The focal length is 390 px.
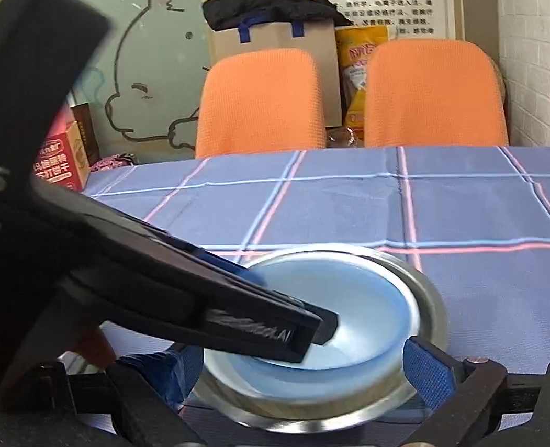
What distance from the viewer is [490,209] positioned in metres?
0.349

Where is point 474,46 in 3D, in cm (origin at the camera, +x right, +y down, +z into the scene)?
(50.4, -46.9, 84.4)

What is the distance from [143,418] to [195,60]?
1.625 metres

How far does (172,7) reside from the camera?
4.579 ft

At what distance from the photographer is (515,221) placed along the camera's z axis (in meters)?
0.323

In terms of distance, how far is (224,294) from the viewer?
0.107 meters

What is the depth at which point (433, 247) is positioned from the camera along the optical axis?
0.309m

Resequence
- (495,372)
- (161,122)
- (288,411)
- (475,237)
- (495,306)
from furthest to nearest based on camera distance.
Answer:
(161,122) > (475,237) > (495,306) > (288,411) > (495,372)

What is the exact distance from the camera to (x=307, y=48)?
3.813 feet

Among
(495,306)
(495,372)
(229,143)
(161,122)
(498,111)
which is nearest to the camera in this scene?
(495,372)

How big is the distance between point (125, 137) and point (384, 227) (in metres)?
1.663

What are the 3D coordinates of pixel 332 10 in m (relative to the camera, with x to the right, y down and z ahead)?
(0.167, -0.676, 1.098)

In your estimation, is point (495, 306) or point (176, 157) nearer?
point (495, 306)

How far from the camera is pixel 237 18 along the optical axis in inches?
45.70

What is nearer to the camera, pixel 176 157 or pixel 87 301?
pixel 87 301

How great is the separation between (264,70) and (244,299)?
3.125ft

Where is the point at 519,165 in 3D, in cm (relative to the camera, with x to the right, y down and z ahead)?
(31.6, -8.1, 43.3)

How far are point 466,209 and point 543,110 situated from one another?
753 millimetres

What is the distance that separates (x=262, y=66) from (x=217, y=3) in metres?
0.451

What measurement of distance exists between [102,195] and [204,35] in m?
1.123

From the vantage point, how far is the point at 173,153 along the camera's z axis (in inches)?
67.82

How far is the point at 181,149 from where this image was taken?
5.583 ft

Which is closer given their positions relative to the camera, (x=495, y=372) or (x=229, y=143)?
(x=495, y=372)
